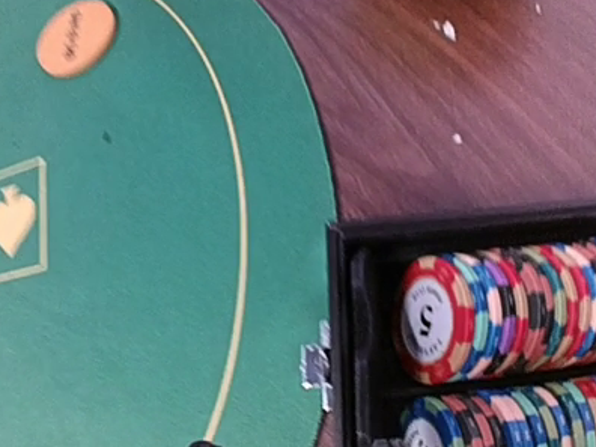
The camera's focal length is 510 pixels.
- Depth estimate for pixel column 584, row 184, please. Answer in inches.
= 7.1
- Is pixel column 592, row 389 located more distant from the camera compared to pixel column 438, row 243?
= No.
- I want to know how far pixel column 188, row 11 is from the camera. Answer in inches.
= 9.4
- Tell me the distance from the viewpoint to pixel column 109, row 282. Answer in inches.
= 7.9
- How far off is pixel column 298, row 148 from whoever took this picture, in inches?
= 8.0
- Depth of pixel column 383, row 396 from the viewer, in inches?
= 5.8
